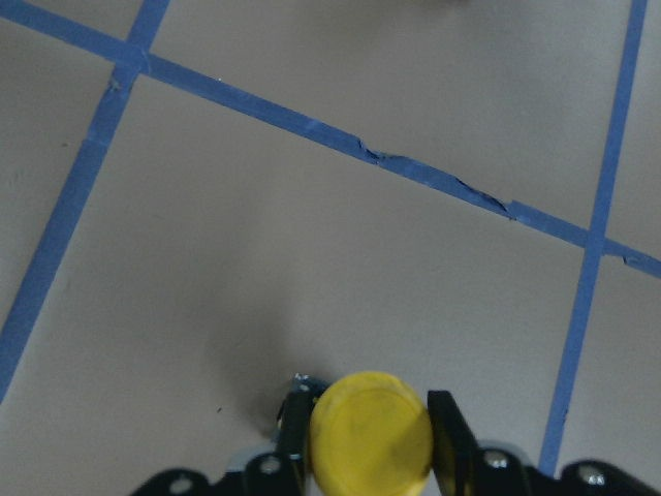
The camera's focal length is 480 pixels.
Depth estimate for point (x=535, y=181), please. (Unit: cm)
about 24.4 cm

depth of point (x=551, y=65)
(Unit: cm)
about 25.4 cm

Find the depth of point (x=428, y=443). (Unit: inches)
about 5.5 in

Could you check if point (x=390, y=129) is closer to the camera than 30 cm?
yes

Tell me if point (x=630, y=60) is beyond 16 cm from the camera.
yes

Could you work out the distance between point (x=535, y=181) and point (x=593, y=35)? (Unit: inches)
about 3.7 in

